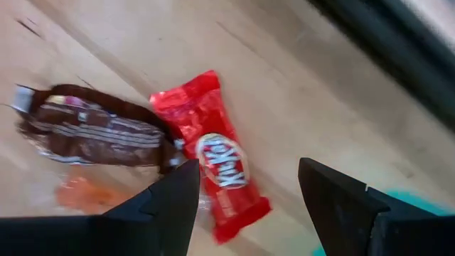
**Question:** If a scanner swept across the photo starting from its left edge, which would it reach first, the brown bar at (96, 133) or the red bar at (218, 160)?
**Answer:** The brown bar

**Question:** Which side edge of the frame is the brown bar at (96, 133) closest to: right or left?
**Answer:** Left

